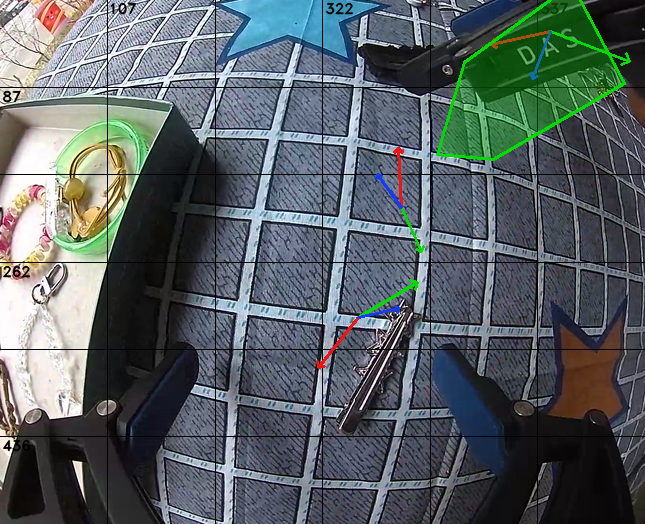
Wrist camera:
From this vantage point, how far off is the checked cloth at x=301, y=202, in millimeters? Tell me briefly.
It's 137 millimeters away.

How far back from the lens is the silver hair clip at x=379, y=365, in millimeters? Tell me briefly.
125 millimeters, roughly.

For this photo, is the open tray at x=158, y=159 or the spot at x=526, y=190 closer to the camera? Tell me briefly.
That would be the open tray at x=158, y=159.

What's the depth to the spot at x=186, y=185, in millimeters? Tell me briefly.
Roughly 136 millimeters from the viewpoint.

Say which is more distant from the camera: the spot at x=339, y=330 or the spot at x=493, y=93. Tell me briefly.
Looks like the spot at x=339, y=330.

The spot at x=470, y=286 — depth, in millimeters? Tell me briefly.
Roughly 135 millimeters from the viewpoint.

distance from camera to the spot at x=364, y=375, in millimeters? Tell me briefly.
I'd say 126 millimeters.

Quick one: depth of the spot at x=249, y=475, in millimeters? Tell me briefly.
About 118 millimeters.

